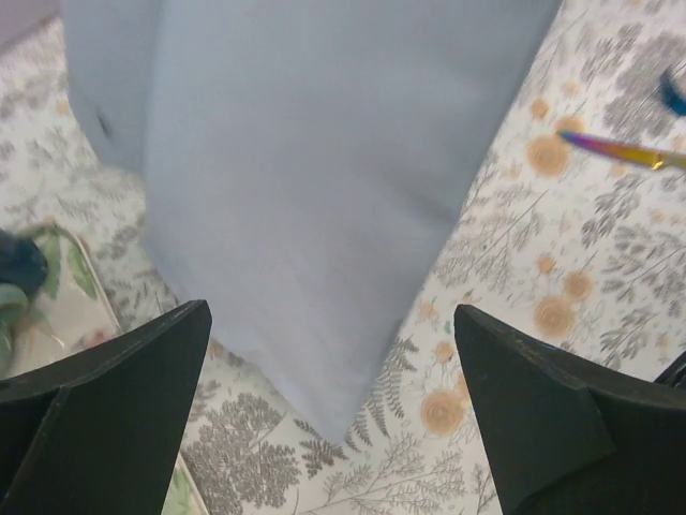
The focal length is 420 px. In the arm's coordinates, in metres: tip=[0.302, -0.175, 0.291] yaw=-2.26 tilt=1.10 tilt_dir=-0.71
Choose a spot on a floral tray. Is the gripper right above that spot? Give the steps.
Floral tray: at (70, 319)
Where the gripper would land: (322, 341)
Gap right in the image ≈ -0.244 m
Gap up in the image ≈ 0.019 m
Image right, in the arm's axes = (cos(yaw), sin(yaw)) = (cos(-2.26), sin(-2.26)) = (-0.636, -0.772)
Image up, in the arm's axes = (-sin(yaw), cos(yaw)) = (0.772, -0.636)
Move = gap right × image right + gap up × image up = -0.244 × (-0.636, -0.772) + 0.019 × (0.772, -0.636) = (0.170, 0.176) m
Goal = tip + move = (0.302, -0.175) + (0.170, 0.176) = (0.472, 0.001) m
Distance to move = √(0.170² + 0.176²) = 0.245 m
Lined up (within 0.02 m)? 0.245 ≥ 0.02, so no
